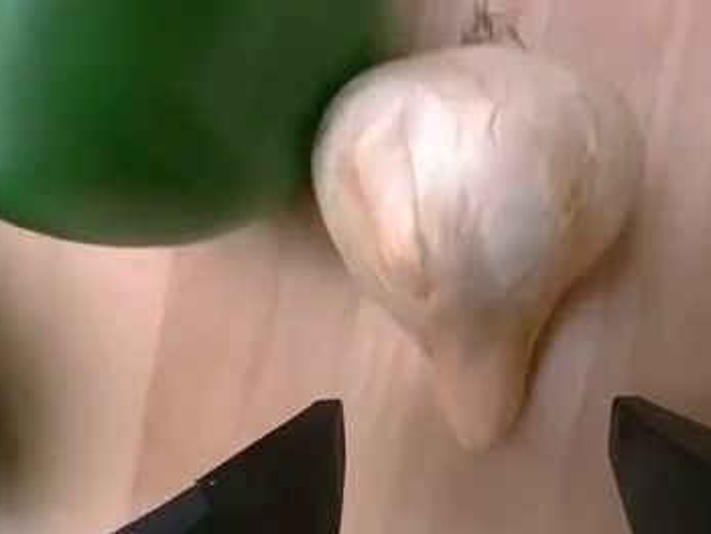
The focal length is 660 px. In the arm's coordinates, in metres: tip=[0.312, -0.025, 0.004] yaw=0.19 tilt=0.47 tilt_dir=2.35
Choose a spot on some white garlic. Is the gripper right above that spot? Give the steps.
White garlic: at (480, 175)
Spot straight below the gripper: (483, 431)
Error right in the picture ≈ 0.004 m
Error up in the picture ≈ 0.039 m
Picture right, in the arm's axes = (cos(yaw), sin(yaw)) = (cos(0.19), sin(0.19)) = (0.982, 0.189)
Picture up, in the arm's axes = (-sin(yaw), cos(yaw)) = (-0.189, 0.982)
Move = error right × picture right + error up × picture up = 0.004 × (0.982, 0.189) + 0.039 × (-0.189, 0.982) = (-0.003, 0.039) m
Target = tip + move = (0.312, -0.025) + (-0.003, 0.039) = (0.309, 0.014) m
Distance to move = √((-0.003)² + 0.039²) = 0.039 m
Lined up (within 0.02 m)? 0.039 ≥ 0.02, so no
